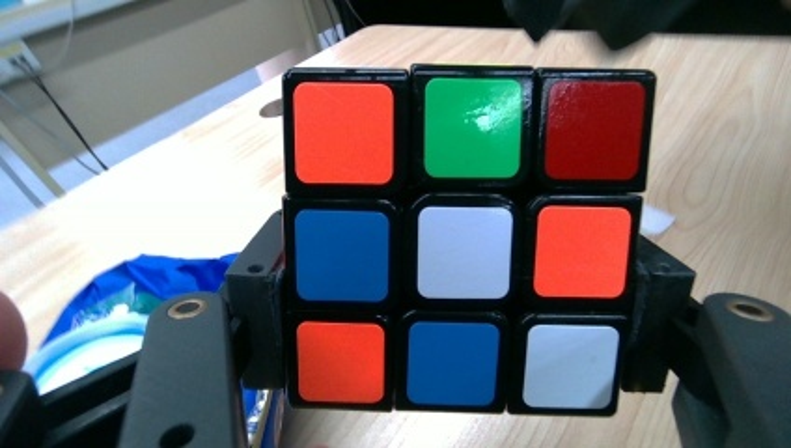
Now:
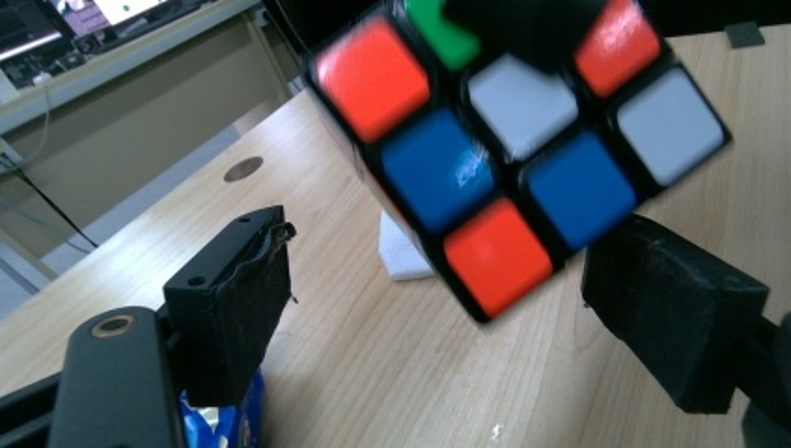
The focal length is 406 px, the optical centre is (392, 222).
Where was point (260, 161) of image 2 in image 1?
hidden
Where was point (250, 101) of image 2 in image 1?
[278, 46]
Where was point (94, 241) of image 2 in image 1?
[104, 163]
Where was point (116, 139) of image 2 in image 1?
[138, 62]
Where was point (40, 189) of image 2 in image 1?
[55, 100]
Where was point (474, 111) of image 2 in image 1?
moved
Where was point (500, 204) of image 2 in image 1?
moved
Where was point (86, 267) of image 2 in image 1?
[110, 180]
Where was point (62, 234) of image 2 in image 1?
[73, 150]
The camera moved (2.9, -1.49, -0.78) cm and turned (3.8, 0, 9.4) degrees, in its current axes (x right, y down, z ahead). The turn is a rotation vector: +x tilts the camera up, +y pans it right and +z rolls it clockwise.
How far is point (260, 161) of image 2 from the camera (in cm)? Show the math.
In image 1: hidden, so can't triangulate
Depth ~ 46.7 cm
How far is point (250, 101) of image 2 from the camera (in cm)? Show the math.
In image 1: (278, 46)
Lens distortion: small
Without the rotation = (278, 46) rotated by (-3.8, 0, -9.4) degrees = (256, 97)
Shift in x = 256 - 250 = 6 px, too small to triangulate
Depth ~ 172.9 cm
